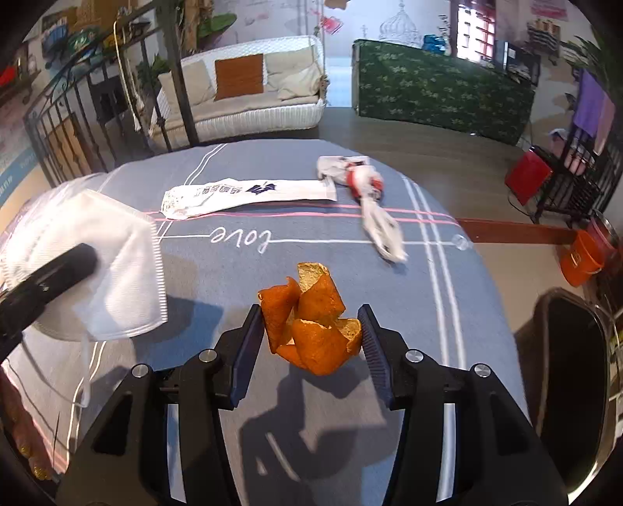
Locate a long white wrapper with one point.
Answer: (249, 195)
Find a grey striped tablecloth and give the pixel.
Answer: (351, 273)
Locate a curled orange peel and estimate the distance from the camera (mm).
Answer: (312, 323), 107 mm
